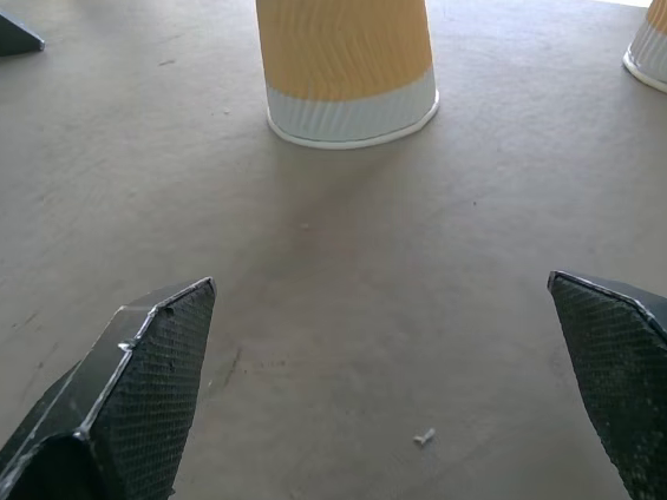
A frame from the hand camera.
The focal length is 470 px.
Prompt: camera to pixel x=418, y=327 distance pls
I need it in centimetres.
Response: 12.8

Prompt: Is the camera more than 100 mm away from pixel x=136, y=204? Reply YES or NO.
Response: YES

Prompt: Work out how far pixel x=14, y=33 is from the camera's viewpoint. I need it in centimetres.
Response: 29.2

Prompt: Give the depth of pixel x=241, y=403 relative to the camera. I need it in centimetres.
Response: 12.0

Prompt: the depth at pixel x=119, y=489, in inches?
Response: 2.4

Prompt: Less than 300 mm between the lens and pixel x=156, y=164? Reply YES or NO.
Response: YES

